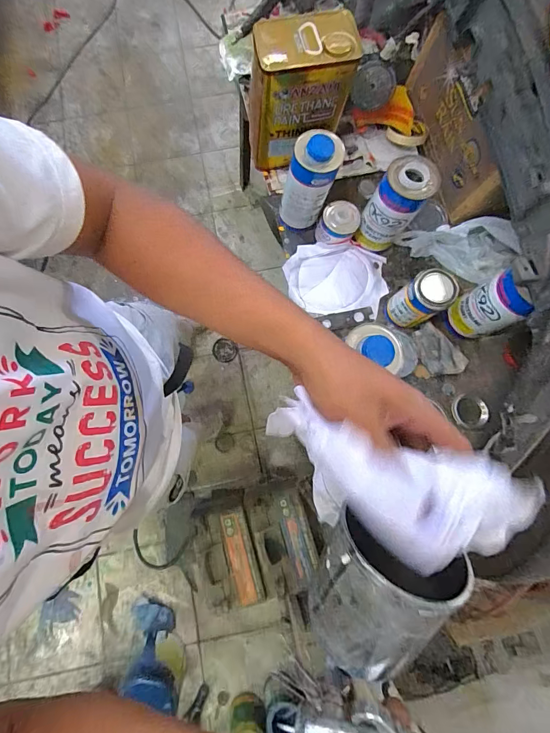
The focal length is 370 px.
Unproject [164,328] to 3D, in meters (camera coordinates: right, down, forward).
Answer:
(-0.212, -0.076, 0.669)

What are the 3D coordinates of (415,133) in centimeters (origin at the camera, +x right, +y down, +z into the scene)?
(31.4, -53.4, 80.4)

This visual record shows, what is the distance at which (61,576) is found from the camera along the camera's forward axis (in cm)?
31.6

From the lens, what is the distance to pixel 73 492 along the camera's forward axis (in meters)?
0.29

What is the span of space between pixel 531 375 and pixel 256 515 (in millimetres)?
836

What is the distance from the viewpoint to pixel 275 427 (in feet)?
1.06

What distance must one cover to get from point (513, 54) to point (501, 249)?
348mm

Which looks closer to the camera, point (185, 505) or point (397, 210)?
point (397, 210)

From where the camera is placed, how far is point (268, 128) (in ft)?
2.17

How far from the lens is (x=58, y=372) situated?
0.848ft

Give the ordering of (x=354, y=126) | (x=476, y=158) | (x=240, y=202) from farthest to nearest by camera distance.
(x=240, y=202) > (x=354, y=126) > (x=476, y=158)

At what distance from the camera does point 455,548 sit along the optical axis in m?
0.22

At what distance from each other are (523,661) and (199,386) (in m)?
1.23

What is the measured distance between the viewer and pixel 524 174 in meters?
0.55

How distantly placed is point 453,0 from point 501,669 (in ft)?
5.18

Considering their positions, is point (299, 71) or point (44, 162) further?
point (299, 71)

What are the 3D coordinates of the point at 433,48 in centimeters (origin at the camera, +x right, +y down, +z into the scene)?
(32.7, -66.3, 71.6)

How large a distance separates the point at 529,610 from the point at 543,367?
997 millimetres

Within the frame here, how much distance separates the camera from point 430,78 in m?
0.75

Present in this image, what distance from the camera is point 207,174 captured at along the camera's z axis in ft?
5.13

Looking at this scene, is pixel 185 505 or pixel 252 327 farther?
pixel 185 505

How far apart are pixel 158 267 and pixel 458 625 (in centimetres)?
133.2

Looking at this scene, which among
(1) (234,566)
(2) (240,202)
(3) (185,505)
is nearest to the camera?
(1) (234,566)
